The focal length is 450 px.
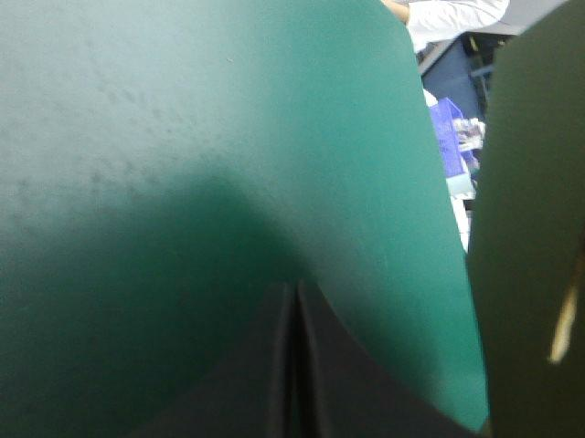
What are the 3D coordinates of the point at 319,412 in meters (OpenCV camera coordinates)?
(0.004, 0.030, 0.064)

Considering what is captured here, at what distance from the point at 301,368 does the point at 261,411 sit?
1.38 inches

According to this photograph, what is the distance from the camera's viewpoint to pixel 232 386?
7.1cm

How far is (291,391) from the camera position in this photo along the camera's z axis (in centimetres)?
10.5

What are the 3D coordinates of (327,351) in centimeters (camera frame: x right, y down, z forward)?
(0.7, 2.8, 8.2)

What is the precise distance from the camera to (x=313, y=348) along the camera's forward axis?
8.3 cm

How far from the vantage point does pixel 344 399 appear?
67 mm

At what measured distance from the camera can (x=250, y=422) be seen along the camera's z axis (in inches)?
2.39

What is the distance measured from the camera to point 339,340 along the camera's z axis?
8.6 centimetres

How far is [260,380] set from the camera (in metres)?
0.07

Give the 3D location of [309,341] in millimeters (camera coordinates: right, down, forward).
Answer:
(4, 28, 87)

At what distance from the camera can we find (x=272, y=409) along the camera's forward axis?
6.5cm

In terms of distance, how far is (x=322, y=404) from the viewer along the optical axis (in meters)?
0.07
